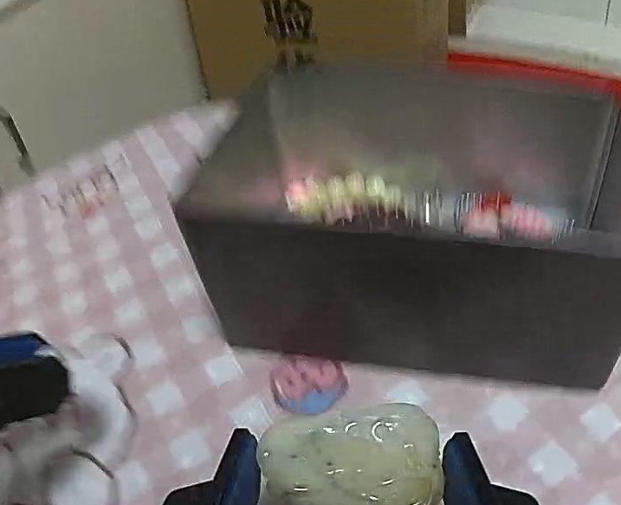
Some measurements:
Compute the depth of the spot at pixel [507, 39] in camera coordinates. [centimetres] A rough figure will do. It's roughly 114 centimetres from the lens.
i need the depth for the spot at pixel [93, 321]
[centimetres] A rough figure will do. It's roughly 22 centimetres from the lens.
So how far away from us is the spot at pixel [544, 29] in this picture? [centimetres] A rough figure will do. I'd estimate 118 centimetres.
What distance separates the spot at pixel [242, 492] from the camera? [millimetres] The camera is 97 millimetres from the spot at pixel [242, 492].
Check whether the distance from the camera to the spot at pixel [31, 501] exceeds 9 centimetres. yes
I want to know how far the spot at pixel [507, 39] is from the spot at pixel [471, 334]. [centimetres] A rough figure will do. Roughly 119 centimetres.
